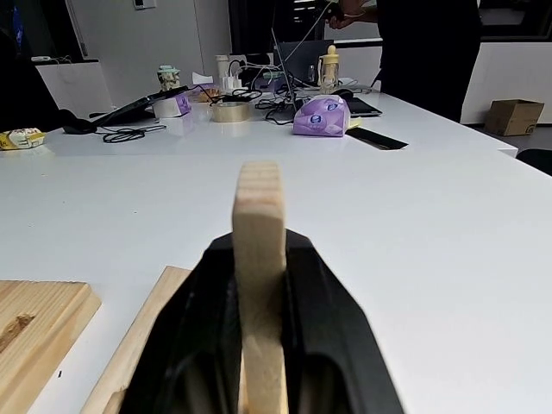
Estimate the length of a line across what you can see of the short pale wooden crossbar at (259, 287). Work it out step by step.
True span ≈ 1.2 cm
Edge pixels: (237, 287), (281, 287)
Span in pixels = 281 - 237 = 44 px
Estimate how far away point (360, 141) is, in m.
0.483
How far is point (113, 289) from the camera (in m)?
0.203
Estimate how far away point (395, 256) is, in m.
0.217
